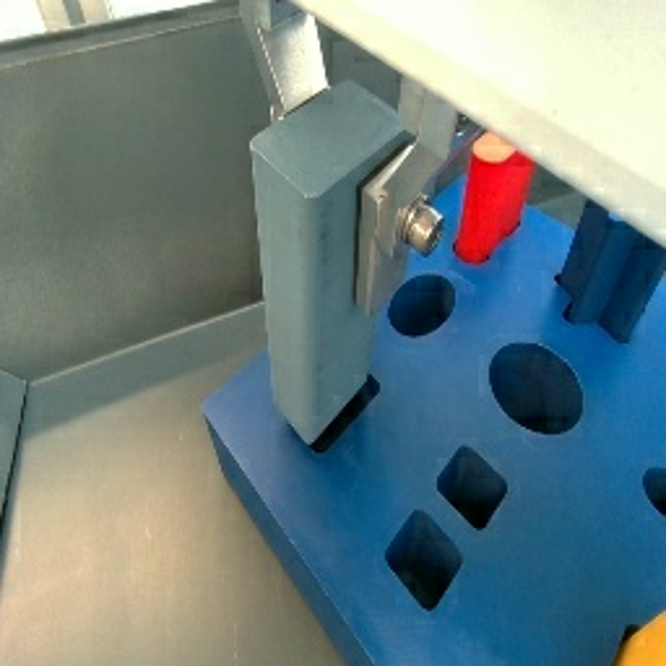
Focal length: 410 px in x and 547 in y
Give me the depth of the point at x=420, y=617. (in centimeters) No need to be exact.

15 cm

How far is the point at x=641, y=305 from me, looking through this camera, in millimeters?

197 mm

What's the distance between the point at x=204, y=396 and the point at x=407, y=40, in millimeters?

225 mm

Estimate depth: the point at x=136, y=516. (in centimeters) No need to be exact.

22 cm

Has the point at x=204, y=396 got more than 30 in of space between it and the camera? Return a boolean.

false

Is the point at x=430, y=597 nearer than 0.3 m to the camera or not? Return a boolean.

true

